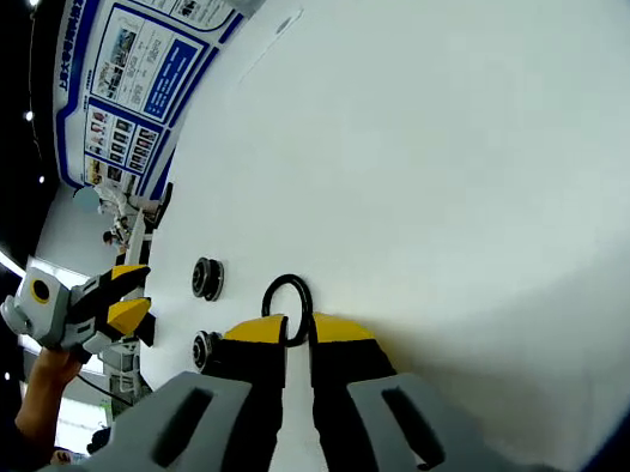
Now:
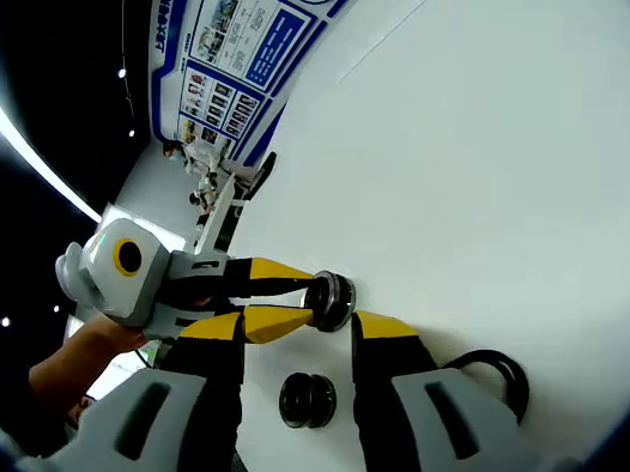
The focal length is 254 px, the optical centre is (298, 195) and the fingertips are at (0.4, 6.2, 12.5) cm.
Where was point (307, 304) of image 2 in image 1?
[193, 285]
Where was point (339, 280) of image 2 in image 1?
[210, 262]
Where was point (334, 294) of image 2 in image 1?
[206, 271]
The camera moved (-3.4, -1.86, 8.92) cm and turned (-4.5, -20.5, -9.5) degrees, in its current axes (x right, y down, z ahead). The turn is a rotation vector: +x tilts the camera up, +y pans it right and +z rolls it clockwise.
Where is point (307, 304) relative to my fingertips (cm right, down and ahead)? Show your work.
Same point in image 1: (193, 285)
Lens distortion: large, but it mostly cancels out here
Without the rotation = (193, 285) rotated by (4.5, 20.5, 9.5) degrees = (280, 247)
Disparity in y = 247 - 304 = -57 px
Pixels from centre = 247 - 195 = 52 px
Depth = (focal length * move down - pixels from centre * move ahead) / disparity = (254 * (-1.86) - 52 * 8.92) / (-57) = (-472.44 - 463.84) / (-57) = -936.28 / (-57) = 16.4 cm
Right of the camera ≈ 0.6 cm
Down from the camera ≈ 7.6 cm
Offset = (right, down, depth) - fingertips = (0.6, 7.6, 16.4) - (0.4, 6.2, 12.5) = (0.2, 1.4, 3.9) cm
Between the fingers? no
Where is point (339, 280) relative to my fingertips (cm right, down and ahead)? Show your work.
Same point in image 1: (210, 262)
Lens distortion: small
Without the rotation = (210, 262) rotated by (4.5, 20.5, 9.5) degrees = (297, 231)
Disparity in y = 231 - 280 = -49 px
Pixels from centre = 231 - 195 = 36 px
Depth = (focal length * move down - pixels from centre * move ahead) / disparity = (254 * (-1.86) - 36 * 8.92) / (-49) = (-472.44 - 321.12) / (-49) = -793.56 / (-49) = 16.2 cm
Right of the camera ≈ 2.8 cm
Down from the camera ≈ 5.7 cm
Offset = (right, down, depth) - fingertips = (2.8, 5.7, 16.2) - (0.4, 6.2, 12.5) = (2.4, -0.5, 3.7) cm
Between the fingers? no
